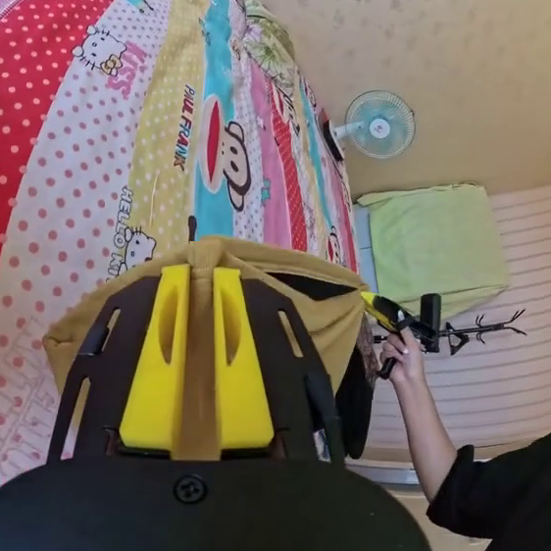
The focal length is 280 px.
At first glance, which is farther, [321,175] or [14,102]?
[321,175]

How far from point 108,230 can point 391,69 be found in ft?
5.694

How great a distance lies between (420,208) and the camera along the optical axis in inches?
89.54

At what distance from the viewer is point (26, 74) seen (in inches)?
6.30

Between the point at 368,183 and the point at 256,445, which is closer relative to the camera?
the point at 256,445

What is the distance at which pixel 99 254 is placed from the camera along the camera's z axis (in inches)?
9.38

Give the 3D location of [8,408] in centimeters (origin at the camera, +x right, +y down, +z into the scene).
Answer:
(-20.6, 11.2, 13.4)

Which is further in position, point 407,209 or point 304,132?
point 407,209

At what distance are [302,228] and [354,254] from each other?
664mm

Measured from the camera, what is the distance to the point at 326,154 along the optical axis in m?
1.338

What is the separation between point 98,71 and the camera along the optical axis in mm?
244

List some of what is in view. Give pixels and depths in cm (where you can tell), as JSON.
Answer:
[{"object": "wall-mounted fan", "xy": [378, 125], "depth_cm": 134.2}, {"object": "bunched mustard-yellow long-sleeve garment", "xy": [199, 382]}, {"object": "striped cartoon-print bedspread", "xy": [52, 118], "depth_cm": 19.2}]

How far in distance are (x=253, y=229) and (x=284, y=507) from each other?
21.26 inches

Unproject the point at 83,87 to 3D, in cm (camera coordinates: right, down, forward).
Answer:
(-21.1, -22.9, 22.6)

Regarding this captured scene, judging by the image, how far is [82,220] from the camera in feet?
0.734

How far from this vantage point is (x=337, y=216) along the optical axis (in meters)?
1.241

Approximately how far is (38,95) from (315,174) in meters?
1.001

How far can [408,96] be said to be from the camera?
143.9 cm
